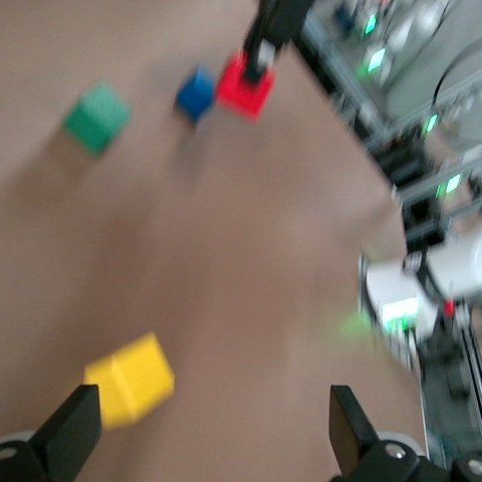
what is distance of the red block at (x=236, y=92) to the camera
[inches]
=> approx. 20 inches
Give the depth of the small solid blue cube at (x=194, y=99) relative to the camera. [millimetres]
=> approx. 643 millimetres
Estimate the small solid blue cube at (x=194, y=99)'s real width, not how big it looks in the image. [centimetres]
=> approx. 7 centimetres
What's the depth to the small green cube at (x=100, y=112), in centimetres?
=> approx. 45 centimetres
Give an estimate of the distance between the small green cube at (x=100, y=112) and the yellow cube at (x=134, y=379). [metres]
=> approx. 0.30 metres
